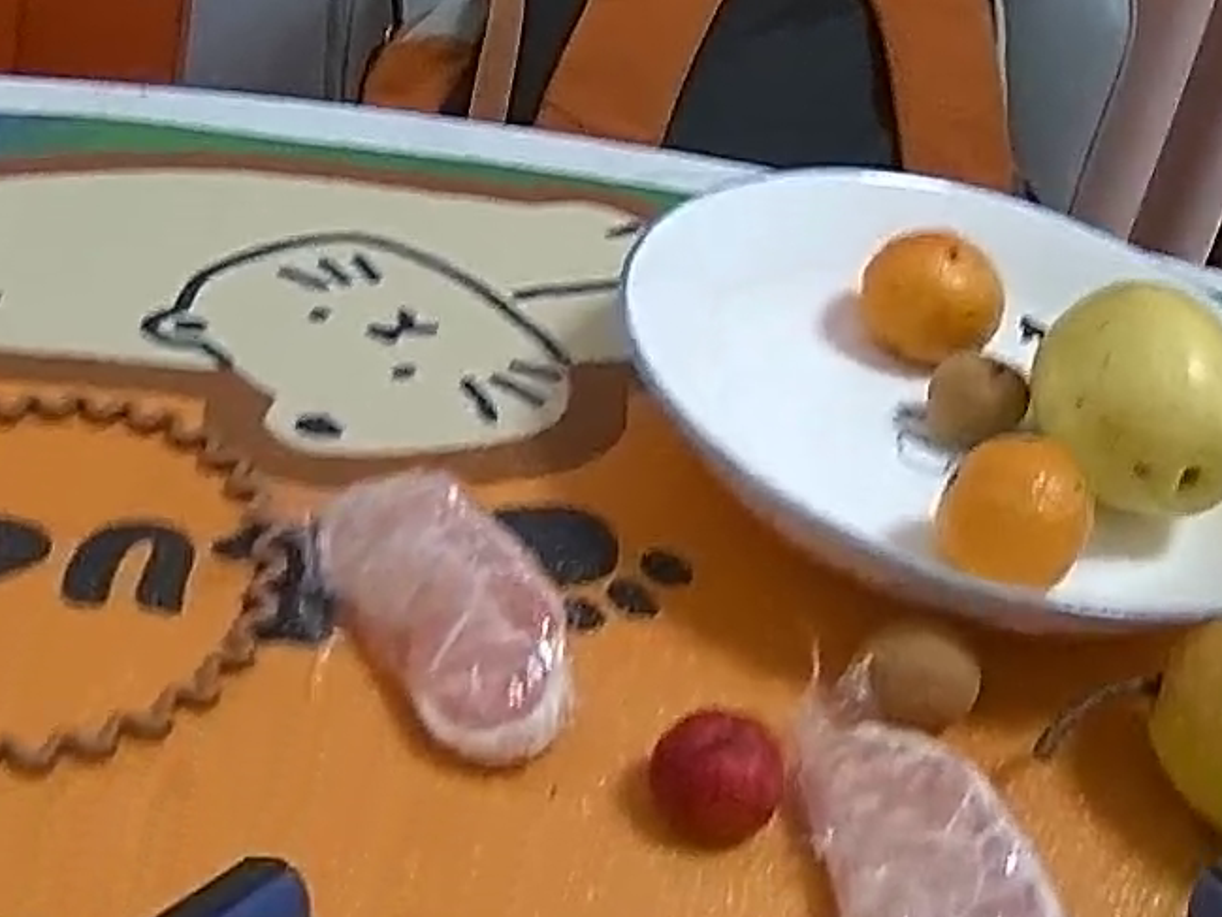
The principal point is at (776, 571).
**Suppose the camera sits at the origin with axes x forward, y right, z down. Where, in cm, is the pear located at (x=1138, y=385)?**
35.1, 10.0, -3.9

